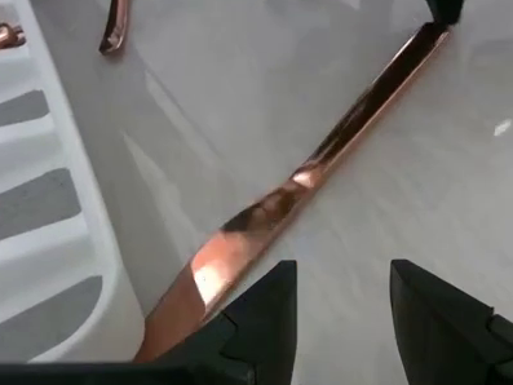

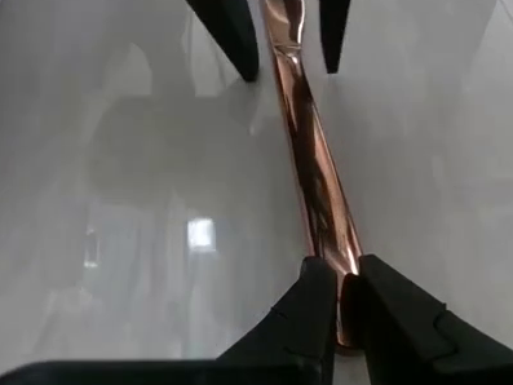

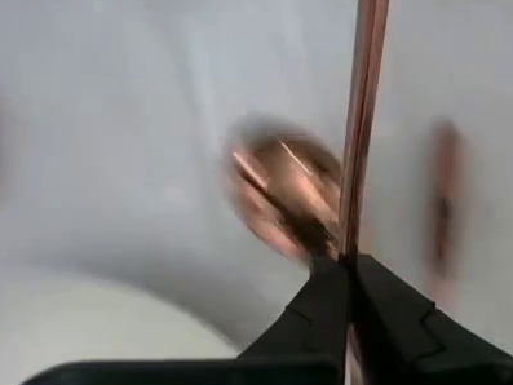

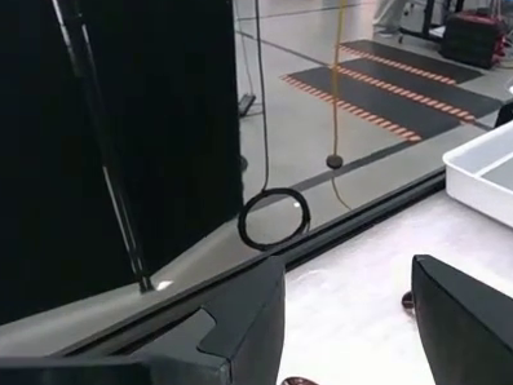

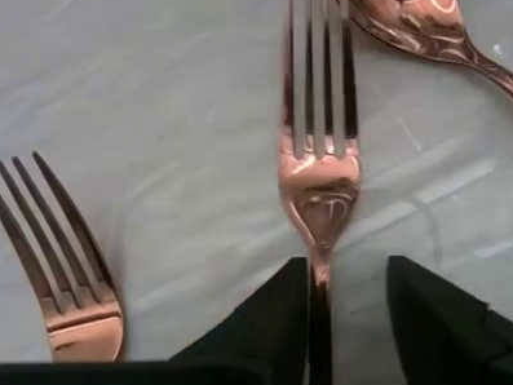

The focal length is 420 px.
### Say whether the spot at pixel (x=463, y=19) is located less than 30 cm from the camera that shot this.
Yes

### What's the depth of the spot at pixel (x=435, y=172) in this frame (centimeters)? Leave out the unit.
10.7

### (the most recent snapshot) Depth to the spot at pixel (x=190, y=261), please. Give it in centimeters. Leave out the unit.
11.0

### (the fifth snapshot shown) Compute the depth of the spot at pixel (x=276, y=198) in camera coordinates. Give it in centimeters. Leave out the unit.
11.1

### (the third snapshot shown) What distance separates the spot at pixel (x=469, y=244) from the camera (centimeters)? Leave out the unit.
14.8

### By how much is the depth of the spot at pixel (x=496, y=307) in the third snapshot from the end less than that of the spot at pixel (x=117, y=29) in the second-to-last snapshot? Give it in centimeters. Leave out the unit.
102.9

